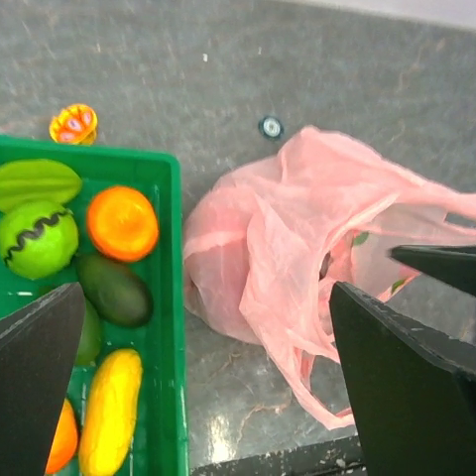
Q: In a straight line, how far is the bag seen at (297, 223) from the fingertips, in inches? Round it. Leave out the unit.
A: 12
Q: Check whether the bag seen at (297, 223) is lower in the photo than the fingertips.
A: no
